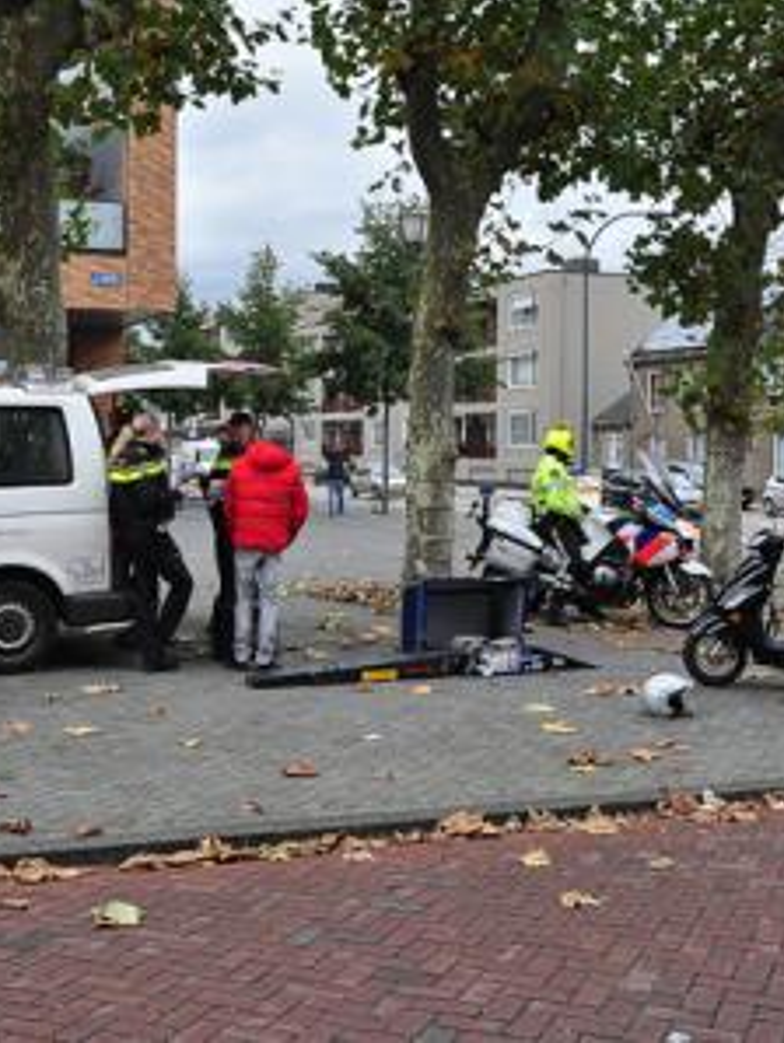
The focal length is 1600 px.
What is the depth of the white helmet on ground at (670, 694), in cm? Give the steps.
Edges: (641, 688), (694, 688)
Real span ≈ 30.4 cm
Span in pixels = 694 - 641 = 53 px
Depth = focal length × real span / span in pixels = 1600 × 30.4 / 53 = 917.7 cm
